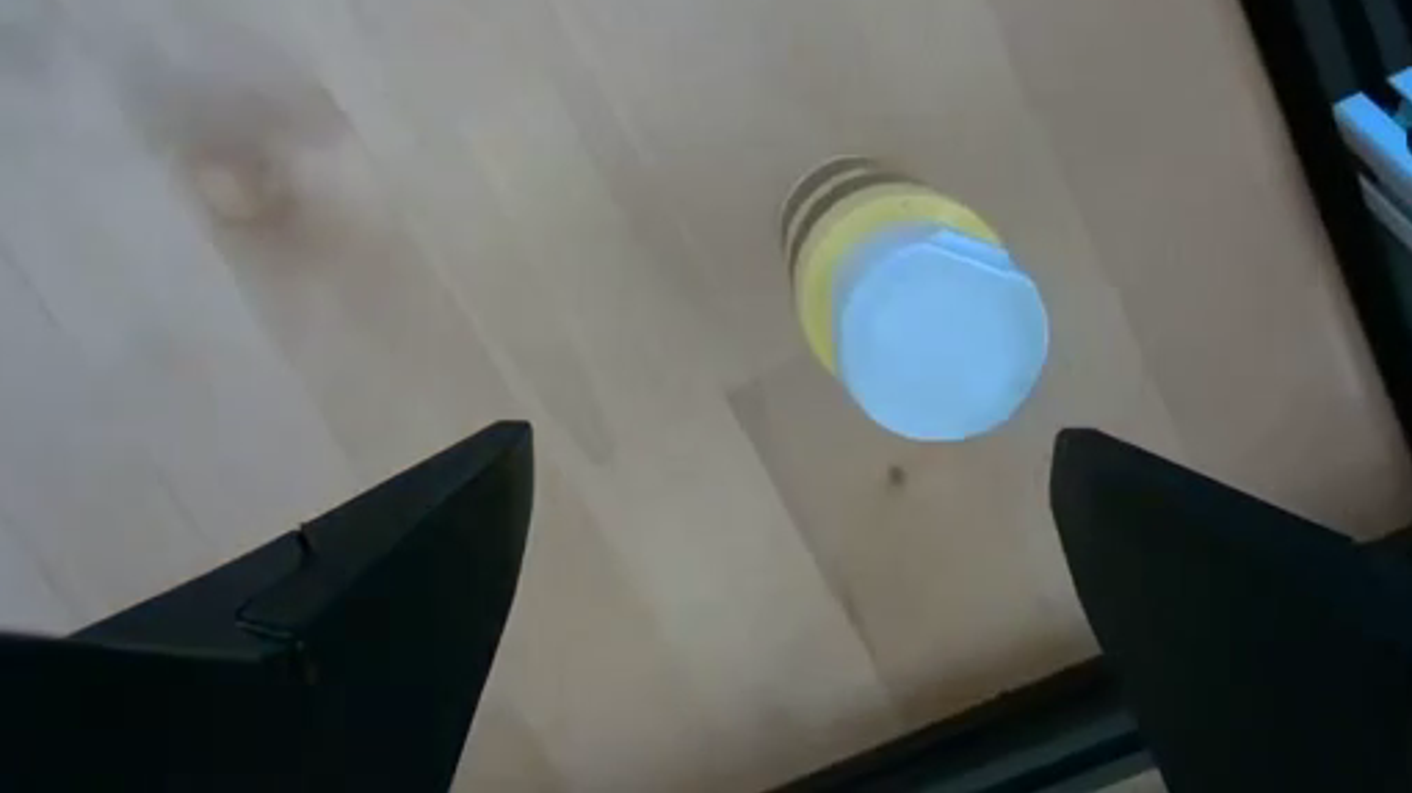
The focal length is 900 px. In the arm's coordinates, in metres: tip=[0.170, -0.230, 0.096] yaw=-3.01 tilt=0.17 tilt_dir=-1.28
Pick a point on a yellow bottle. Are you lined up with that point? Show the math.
Yellow bottle: at (918, 319)
Going straight down, the gripper lands at: (764, 306)
Error right in the image ≈ 0.016 m
Error up in the image ≈ 0.016 m
Image right, in the arm's axes = (cos(yaw), sin(yaw)) = (cos(-3.01), sin(-3.01)) = (-0.991, -0.131)
Image up, in the arm's axes = (-sin(yaw), cos(yaw)) = (0.131, -0.991)
Move = error right · image right + error up · image up = 0.016 · (-0.991, -0.131) + 0.016 · (0.131, -0.991) = (-0.014, -0.018) m
Target = tip + move = (0.170, -0.230) + (-0.014, -0.018) = (0.156, -0.248) m
Distance to move = √((-0.014)² + (-0.018)²) = 0.023 m
Lined up (within 0.02 m)? 0.023 ≥ 0.02, so no
